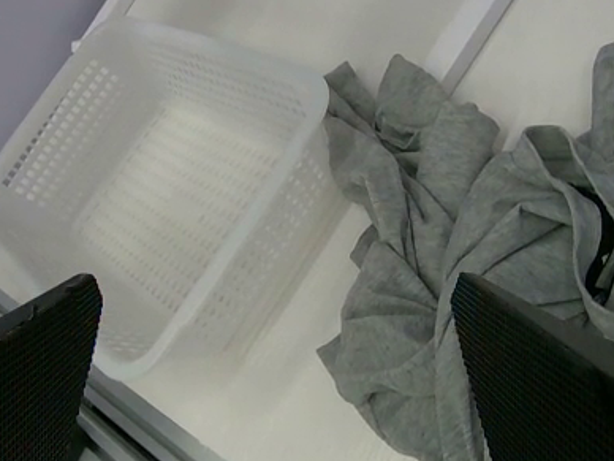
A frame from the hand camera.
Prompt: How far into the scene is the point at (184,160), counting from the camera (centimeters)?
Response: About 63.6 centimeters

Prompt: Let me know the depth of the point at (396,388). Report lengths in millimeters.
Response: About 384 millimeters

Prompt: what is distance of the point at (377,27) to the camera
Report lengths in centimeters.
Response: About 58.6 centimeters

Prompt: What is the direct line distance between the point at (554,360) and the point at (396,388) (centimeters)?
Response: About 29.8 centimeters

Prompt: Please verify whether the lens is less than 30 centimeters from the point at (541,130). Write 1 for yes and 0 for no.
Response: 0

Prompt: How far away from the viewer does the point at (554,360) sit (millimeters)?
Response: About 96 millimeters

